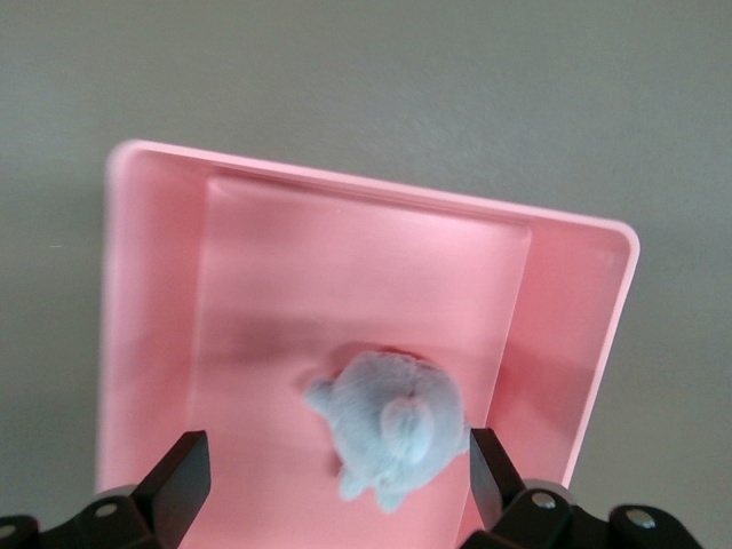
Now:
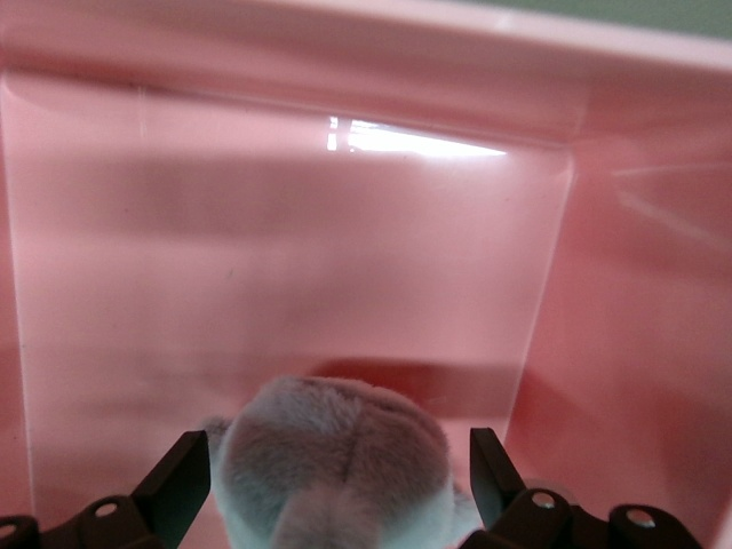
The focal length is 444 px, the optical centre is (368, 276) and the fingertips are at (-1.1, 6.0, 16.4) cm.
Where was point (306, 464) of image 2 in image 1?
[391, 391]
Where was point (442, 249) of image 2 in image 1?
[456, 278]
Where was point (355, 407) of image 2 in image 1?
[412, 366]
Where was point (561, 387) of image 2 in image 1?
[528, 348]
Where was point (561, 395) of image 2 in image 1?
[527, 353]
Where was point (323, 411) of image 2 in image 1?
[395, 367]
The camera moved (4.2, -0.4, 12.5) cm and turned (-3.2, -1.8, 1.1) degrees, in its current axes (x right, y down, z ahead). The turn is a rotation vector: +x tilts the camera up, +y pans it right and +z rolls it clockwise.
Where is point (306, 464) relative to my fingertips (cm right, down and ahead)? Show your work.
In image 1: (391, 391)
Lens distortion: small
Corrected for the turn = (391, 391) rotated by (3.2, 1.8, -1.1) degrees = (407, 365)
Shift in x = 407 - 306 = 101 px
Pixels from centre = 407 - 368 = 39 px
Depth = (focal length * move right - pixels from centre * move ahead) / shift = (444 * 4.2 - 39 * 12.5) / 101 = (1864.8 - 487.5) / 101 = 1377.3 / 101 = 13.6 cm
Right of the camera = (x - centre x) * depth / focal length = (306 - 368) * 13.6 / 444 = -1.9 cm
Down from the camera = (y - centre y) * depth / focal length = (464 - 276) * 13.6 / 444 = 5.8 cm
From the fingertips = (right, down, depth) - fingertips = (-1.9, 5.8, 13.6) - (-1.1, 6.0, 16.4) = (-0.8, -0.2, -2.8) cm
Between the fingers? maybe
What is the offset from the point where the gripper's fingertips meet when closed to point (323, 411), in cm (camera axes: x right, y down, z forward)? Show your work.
In image 1: (395, 367)
Lens distortion: small
Corrected for the turn = (395, 367) rotated by (3.2, 1.8, -1.1) degrees = (410, 341)
Shift in x = 410 - 323 = 87 px
Pixels from centre = 410 - 368 = 42 px
Depth = (focal length * move right - pixels from centre * move ahead) / shift = (444 * 4.2 - 42 * 12.5) / 87 = (1864.8 - 525) / 87 = 1339.8 / 87 = 15.4 cm
Right of the camera = (x - centre x) * depth / focal length = (323 - 368) * 15.4 / 444 = -1.6 cm
Down from the camera = (y - centre y) * depth / focal length = (411 - 276) * 15.4 / 444 = 4.7 cm
From the fingertips = (right, down, depth) - fingertips = (-1.6, 4.7, 15.4) - (-1.1, 6.0, 16.4) = (-0.5, -1.3, -1.0) cm
Between the fingers? maybe
